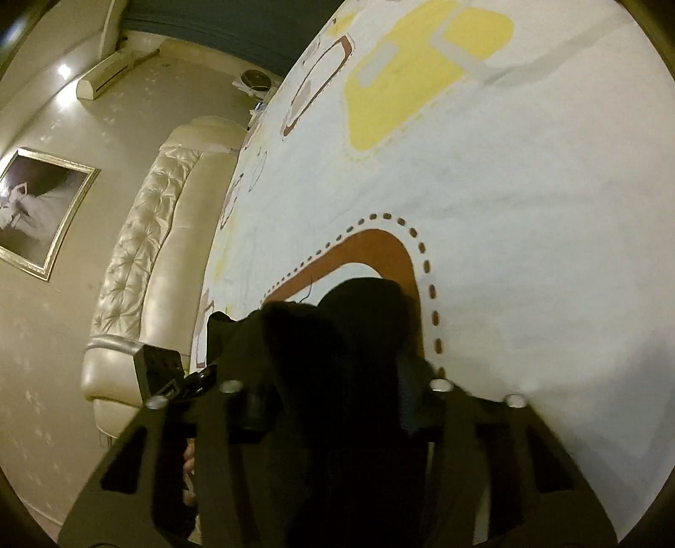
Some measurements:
Q1. Which is farther away in this picture, the cream padded headboard at [139, 261] or pixel [384, 333]?
A1. Between pixel [384, 333] and the cream padded headboard at [139, 261], the one that lies farther from the camera is the cream padded headboard at [139, 261].

Q2. Does pixel [119, 331] lie beyond 40 cm of the camera?
A2. yep

Q3. please estimate depth for pixel [343, 155]
Use centimeters.
A3. Pixel [343, 155] sits 20.3 cm from the camera.

Q4. Distance of pixel [357, 179] from the lens (centimeters)?
A4. Along the camera's viewing axis, pixel [357, 179] is 17.3 cm out.

Q5. Out of pixel [220, 106] and pixel [515, 221], which one is the farther away?
A5. Given pixel [220, 106] and pixel [515, 221], the farther one from the lens is pixel [220, 106].

Q6. Estimate the distance between the camera and pixel [444, 402]. Use centimeters.
A6. Pixel [444, 402] sits 6.4 cm from the camera.

